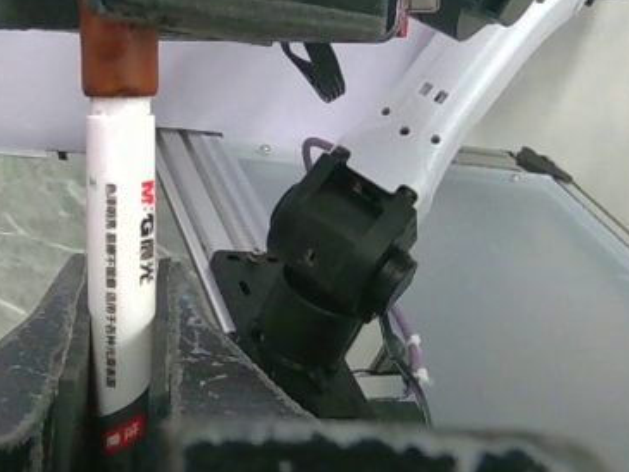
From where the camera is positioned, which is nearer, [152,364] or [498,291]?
[152,364]

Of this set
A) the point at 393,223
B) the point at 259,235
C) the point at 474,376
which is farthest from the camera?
the point at 259,235

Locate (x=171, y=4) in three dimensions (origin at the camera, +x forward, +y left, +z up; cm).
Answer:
(8.8, 1.7, 2.8)

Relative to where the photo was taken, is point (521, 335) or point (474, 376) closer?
point (474, 376)

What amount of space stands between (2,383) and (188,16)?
5.1cm

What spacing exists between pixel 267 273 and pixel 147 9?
50.8cm

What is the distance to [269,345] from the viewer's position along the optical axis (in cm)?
51.3

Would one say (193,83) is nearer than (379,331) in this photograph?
No

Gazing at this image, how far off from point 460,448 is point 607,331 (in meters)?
0.746

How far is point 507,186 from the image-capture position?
91.7 cm

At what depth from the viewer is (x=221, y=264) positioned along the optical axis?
1.902 feet

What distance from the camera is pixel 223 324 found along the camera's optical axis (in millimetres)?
540

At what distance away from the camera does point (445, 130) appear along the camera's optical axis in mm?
454

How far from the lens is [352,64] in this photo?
0.769 meters

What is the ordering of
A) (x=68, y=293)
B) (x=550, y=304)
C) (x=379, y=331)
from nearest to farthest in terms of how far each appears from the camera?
(x=68, y=293)
(x=379, y=331)
(x=550, y=304)

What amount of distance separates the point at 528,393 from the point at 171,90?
1.317 ft

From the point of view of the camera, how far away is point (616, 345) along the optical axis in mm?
724

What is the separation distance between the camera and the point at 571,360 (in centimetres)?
67.6

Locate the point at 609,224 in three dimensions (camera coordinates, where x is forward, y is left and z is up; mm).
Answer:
(924, -327, 15)

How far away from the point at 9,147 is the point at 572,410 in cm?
52.1

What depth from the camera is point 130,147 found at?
9.9cm

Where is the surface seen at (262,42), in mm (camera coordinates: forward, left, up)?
(122, 9, 32)
